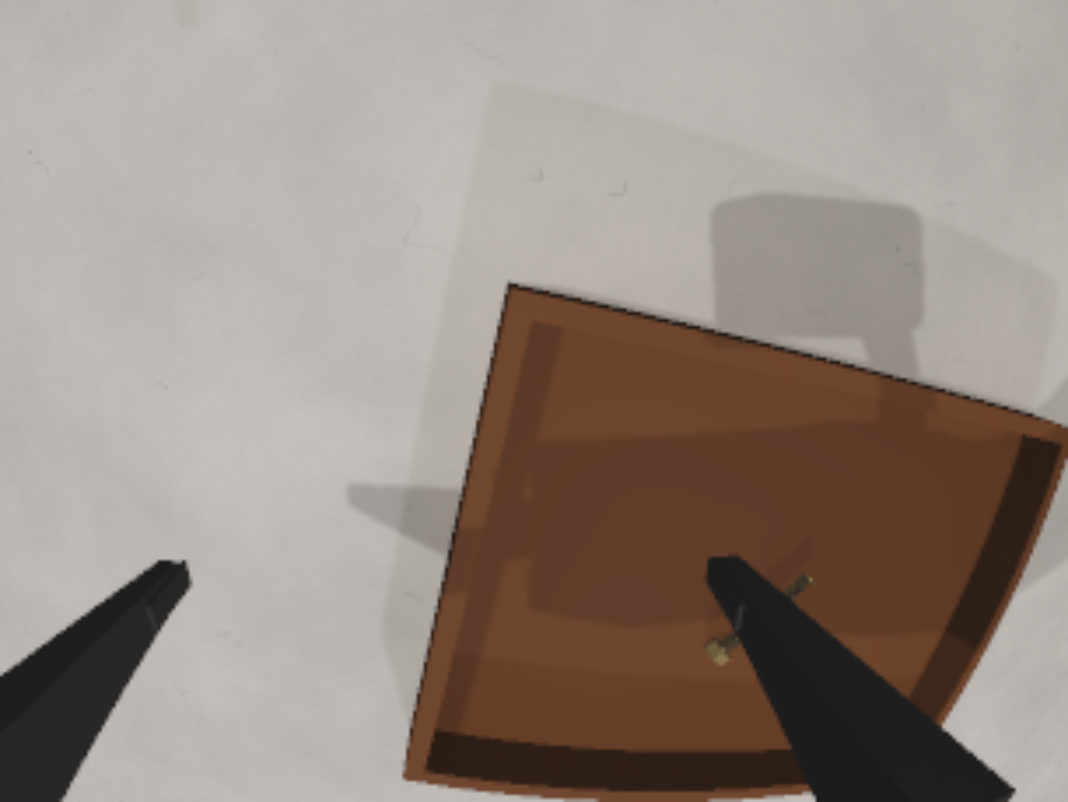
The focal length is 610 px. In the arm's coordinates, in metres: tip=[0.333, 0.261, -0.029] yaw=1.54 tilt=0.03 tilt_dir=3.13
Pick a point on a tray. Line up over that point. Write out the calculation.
Tray: pixel (670, 492)
Where the gripper would land: (454, 476)
Error right in the image ≈ 0.057 m
Error up in the image ≈ -0.005 m
Image right, in the arm's axes = (cos(yaw), sin(yaw)) = (cos(1.54), sin(1.54)) = (0.031, 1.000)
Image up, in the arm's axes = (-sin(yaw), cos(yaw)) = (-1.000, 0.031)
Move = error right × image right + error up × image up = 0.057 × (0.031, 1.000) + (-0.005) × (-1.000, 0.031) = (0.007, 0.057) m
New position = tip + move = (0.333, 0.261) + (0.007, 0.057) = (0.340, 0.318) m
Length of the move = √(0.007² + 0.057²) = 0.057 m
Lined up to begin with (within 0.02 m)? 0.057 ≥ 0.02, so no
